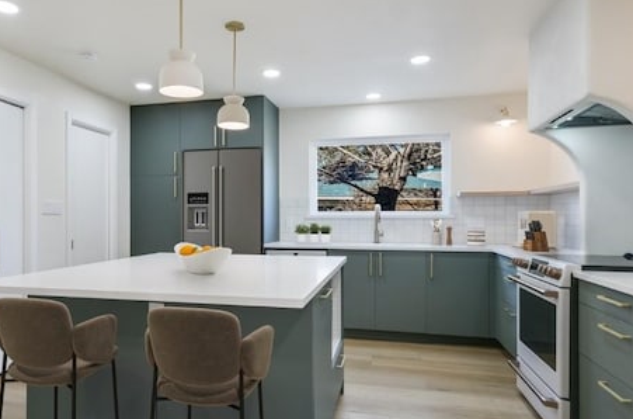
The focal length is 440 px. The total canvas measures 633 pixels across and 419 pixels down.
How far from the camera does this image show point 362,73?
156 inches

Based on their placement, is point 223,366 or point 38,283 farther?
point 38,283

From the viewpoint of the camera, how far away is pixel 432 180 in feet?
16.5

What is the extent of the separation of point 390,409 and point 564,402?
94cm

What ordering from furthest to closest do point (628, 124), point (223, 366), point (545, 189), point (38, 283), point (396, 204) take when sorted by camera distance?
point (396, 204), point (545, 189), point (628, 124), point (38, 283), point (223, 366)

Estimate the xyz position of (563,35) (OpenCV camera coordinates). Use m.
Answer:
(1.36, -0.96, 2.64)

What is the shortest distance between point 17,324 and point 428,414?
7.59 feet

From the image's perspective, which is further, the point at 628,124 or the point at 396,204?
the point at 396,204

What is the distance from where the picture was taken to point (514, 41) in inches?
132

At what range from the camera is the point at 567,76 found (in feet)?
8.44

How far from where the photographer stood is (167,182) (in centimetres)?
480

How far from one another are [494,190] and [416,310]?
1.51m

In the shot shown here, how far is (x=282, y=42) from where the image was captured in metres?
3.26

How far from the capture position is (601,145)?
10.3ft

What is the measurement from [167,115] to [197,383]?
13.0 ft

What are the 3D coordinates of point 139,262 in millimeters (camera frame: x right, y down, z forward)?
(-1118, 333, 2697)

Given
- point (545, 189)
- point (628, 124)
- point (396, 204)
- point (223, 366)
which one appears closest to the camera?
point (223, 366)

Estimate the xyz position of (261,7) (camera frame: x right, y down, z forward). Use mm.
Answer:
(-341, -1220, 2721)

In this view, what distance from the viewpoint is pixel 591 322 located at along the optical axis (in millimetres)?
2320

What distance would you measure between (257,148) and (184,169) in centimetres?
86

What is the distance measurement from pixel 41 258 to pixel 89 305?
2012 millimetres

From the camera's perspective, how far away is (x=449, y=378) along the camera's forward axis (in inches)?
133

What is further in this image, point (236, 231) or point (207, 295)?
point (236, 231)
